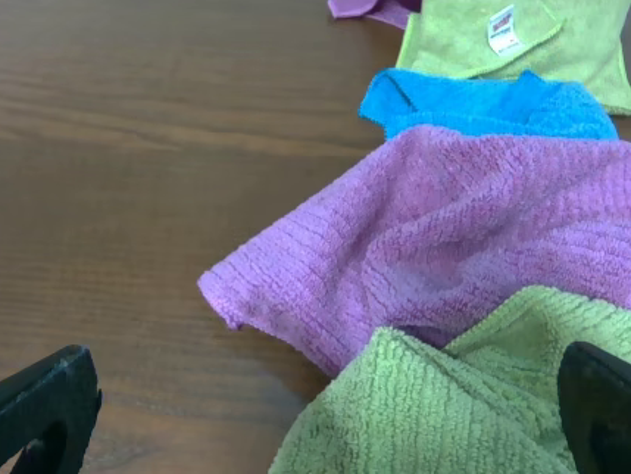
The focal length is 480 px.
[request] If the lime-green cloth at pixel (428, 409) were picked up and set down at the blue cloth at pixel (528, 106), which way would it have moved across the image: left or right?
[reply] right
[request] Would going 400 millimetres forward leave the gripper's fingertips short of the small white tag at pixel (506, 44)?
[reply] no
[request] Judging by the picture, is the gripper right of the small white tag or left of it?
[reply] left
